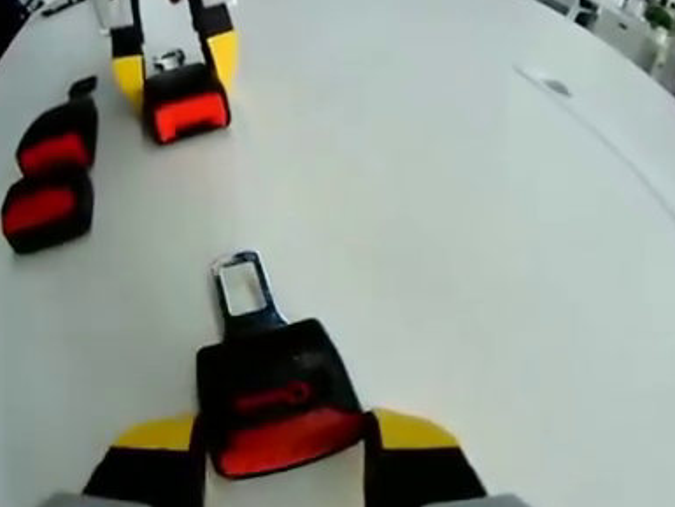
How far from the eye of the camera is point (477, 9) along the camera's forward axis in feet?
1.611

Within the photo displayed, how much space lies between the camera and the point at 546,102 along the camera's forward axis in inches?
11.94

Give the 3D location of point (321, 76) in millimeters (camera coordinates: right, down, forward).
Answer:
(-8, -141, 271)

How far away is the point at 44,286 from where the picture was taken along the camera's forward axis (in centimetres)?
14.1

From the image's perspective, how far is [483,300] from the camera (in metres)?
0.165

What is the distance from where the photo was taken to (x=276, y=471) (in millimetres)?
100

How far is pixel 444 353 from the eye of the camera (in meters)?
0.149

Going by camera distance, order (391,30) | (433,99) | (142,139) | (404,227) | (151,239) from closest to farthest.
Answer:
(151,239), (404,227), (142,139), (433,99), (391,30)

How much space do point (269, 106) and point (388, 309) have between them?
6.48 inches

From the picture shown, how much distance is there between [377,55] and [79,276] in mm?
302

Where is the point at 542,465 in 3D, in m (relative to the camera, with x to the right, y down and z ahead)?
(0.092, 0.088, 0.121)

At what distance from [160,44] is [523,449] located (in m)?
0.433

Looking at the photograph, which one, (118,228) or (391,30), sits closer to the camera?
(118,228)

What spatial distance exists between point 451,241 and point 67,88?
1.150 ft

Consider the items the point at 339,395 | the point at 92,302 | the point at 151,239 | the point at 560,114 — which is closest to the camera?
the point at 339,395

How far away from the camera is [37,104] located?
240 mm

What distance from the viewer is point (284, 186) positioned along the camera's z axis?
19.4cm

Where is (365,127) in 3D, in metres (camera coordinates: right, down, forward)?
(0.020, -0.082, 0.233)

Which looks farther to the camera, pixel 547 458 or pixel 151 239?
pixel 151 239

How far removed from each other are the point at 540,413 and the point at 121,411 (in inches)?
6.93

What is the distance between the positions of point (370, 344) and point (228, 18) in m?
0.220

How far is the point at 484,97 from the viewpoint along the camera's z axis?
0.929ft

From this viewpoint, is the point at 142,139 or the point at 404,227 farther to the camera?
the point at 142,139
